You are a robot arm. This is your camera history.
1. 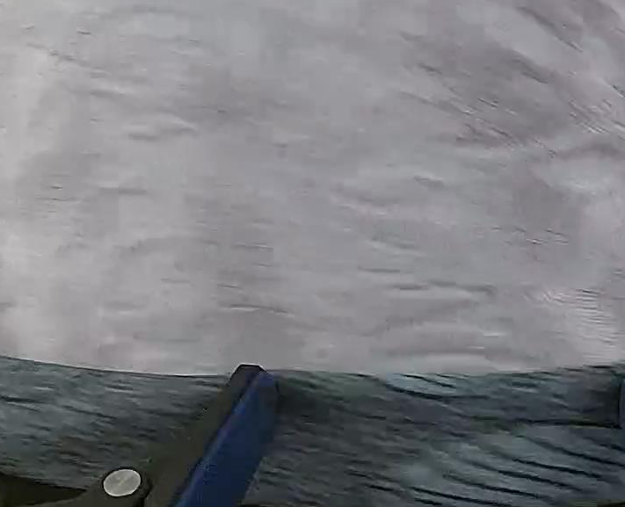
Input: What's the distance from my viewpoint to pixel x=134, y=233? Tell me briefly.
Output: Looking through the camera, pixel x=134, y=233 is about 134 millimetres away.
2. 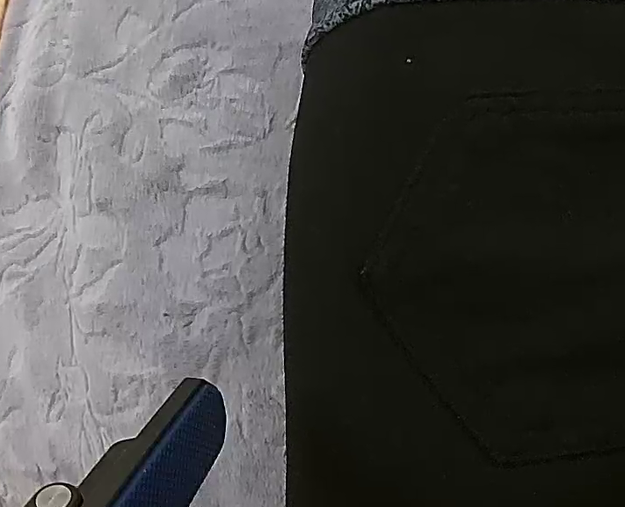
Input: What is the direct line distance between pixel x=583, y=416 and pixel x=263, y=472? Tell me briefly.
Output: The estimated distance from pixel x=263, y=472 to pixel x=583, y=416 is 116 millimetres.
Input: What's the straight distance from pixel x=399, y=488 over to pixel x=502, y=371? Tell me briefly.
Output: The direct distance between pixel x=399, y=488 and pixel x=502, y=371 works out to 38 millimetres.
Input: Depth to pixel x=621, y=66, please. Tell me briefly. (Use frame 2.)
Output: The depth of pixel x=621, y=66 is 123 millimetres.
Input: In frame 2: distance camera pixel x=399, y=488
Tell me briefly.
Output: Pixel x=399, y=488 lies at roughly 120 millimetres from the camera.
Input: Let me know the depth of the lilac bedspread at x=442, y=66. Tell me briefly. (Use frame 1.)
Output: In camera coordinates, the lilac bedspread at x=442, y=66 has a depth of 127 millimetres.
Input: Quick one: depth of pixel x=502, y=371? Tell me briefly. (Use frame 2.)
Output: Pixel x=502, y=371 appears at a camera distance of 119 millimetres.
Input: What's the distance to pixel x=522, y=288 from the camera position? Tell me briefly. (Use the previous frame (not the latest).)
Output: From where the picture was taken, pixel x=522, y=288 is about 110 millimetres away.
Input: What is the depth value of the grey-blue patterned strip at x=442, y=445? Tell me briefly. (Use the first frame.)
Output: The estimated depth of the grey-blue patterned strip at x=442, y=445 from the camera is 109 millimetres.
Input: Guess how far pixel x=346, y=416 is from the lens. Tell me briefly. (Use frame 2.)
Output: Seen from the camera, pixel x=346, y=416 lies at a depth of 127 millimetres.
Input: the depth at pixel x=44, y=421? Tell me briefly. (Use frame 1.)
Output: The distance from the camera to pixel x=44, y=421 is 133 millimetres.
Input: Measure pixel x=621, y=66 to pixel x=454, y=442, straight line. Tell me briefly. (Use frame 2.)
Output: Taking depth into account, pixel x=621, y=66 and pixel x=454, y=442 are 109 millimetres apart.
